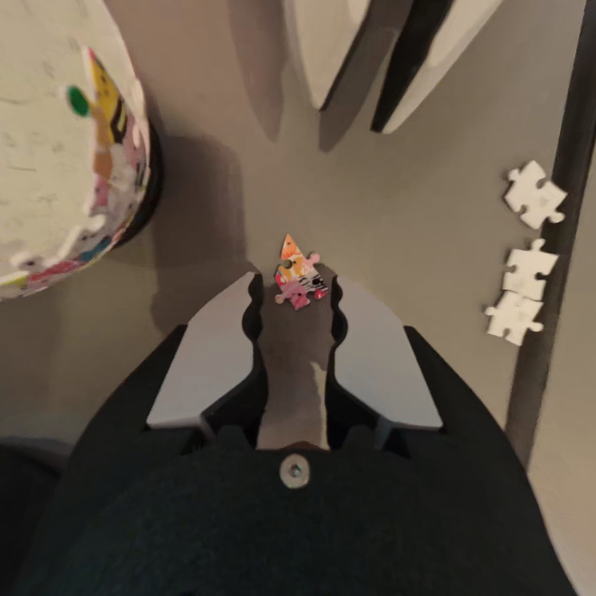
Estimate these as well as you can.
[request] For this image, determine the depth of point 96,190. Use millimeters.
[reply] 65 mm.
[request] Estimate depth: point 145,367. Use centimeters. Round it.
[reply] 7 cm.
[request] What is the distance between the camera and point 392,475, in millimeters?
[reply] 49 mm.
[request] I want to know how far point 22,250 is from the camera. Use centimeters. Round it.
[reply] 6 cm.
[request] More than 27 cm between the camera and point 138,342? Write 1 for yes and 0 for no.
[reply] 0
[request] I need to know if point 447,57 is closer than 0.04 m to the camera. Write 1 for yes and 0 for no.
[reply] 0
